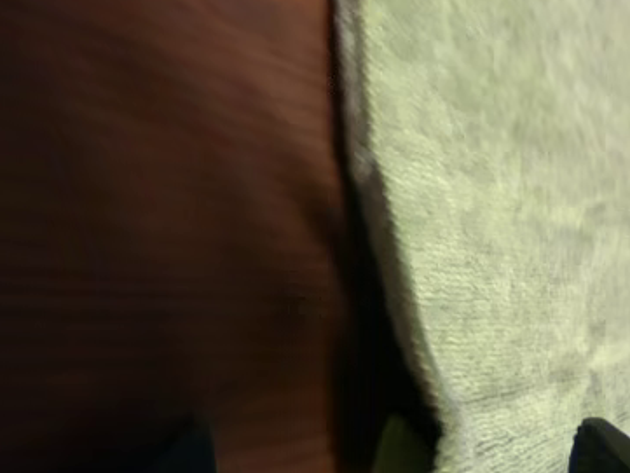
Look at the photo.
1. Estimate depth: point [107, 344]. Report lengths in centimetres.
Approximately 10 cm
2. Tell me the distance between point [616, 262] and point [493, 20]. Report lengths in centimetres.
Approximately 13 cm
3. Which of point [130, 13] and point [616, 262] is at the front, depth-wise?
Point [130, 13]
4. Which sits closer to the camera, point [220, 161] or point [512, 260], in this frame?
Point [220, 161]
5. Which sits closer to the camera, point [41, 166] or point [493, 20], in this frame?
Point [41, 166]
